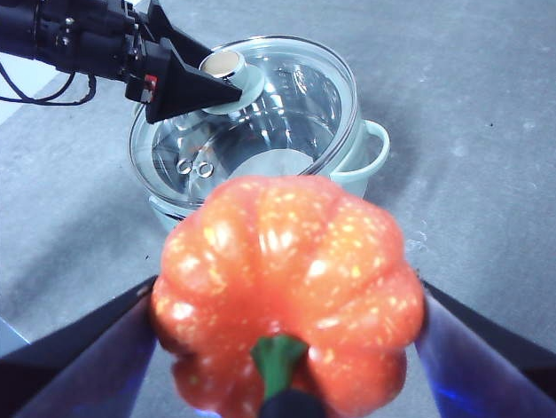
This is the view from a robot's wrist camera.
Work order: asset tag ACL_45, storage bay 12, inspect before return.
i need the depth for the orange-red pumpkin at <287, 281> 9.0 centimetres
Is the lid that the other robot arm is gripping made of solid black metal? No, the lid is clear, see-through material with a light-coloured knob.
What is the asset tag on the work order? ACL_45
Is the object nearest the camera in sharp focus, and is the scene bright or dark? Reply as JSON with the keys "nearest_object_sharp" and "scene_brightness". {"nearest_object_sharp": false, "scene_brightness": "bright"}
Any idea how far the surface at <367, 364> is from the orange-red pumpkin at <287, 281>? 2.4 centimetres
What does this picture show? A pumpkin-like object is held close to the camera, while a black robot gripper holds the knob of a clear lid over a pot on a grey surface.
